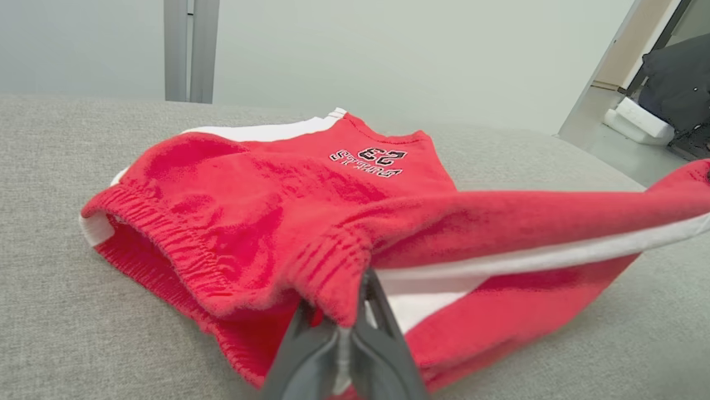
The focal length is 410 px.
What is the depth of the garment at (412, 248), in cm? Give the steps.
True size ≈ 27.3 cm
Opposite edges: (90, 243), (637, 253)
Size in the image = √((637 - 90)² + (253 - 243)²) = 547 px
Depth = focal length × true size / size in the image = 410 × 27.3 / 547 = 20.5 cm
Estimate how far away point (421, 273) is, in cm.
14.8
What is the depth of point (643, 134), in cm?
246.5
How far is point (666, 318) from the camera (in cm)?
30.5
